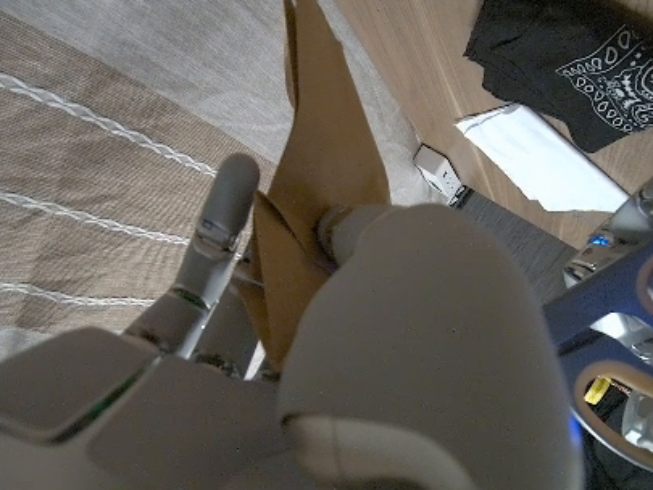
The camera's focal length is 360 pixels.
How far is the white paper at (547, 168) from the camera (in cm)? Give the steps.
True size ≈ 21.5 cm
Edge pixels: (484, 113), (594, 210)
Apparent size = √((594 − 484)² + (210 − 113)²) = 147 px
Distance = focal length × true size / apparent size = 360 × 21.5 / 147 = 52.7 cm
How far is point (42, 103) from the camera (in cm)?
34.9
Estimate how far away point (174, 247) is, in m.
0.506
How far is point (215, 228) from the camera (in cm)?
12.5
